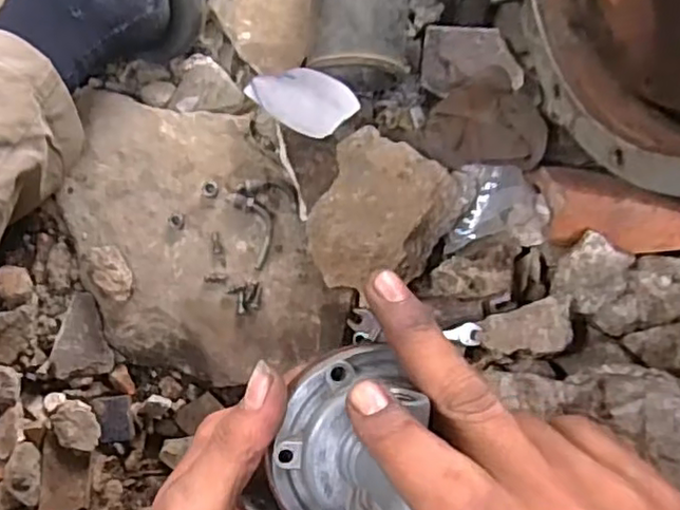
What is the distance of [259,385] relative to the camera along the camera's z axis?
0.738ft

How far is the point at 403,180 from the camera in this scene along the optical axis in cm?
53.9

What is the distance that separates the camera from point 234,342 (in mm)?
530

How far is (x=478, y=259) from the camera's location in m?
0.546

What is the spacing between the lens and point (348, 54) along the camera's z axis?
1.711ft

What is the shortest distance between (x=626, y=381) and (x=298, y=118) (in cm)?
30.3

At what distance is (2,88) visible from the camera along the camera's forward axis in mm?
427

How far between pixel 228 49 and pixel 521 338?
0.337 metres

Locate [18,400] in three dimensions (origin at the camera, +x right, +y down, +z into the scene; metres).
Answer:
(-0.278, 0.125, 0.509)

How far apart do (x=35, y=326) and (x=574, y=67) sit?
1.471ft

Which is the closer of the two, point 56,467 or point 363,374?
point 363,374

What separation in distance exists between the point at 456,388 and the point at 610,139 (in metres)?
0.284

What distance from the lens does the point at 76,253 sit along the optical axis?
536mm

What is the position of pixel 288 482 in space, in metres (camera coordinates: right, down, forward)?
(-0.020, 0.084, 0.232)

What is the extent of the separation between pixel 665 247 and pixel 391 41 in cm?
25.3

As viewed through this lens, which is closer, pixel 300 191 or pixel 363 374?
pixel 363 374

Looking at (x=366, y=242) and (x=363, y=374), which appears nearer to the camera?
(x=363, y=374)

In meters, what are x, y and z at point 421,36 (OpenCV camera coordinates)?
(0.057, -0.173, 0.593)

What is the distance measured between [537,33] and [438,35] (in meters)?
0.094

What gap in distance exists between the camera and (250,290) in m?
0.537

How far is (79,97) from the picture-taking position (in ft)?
1.802
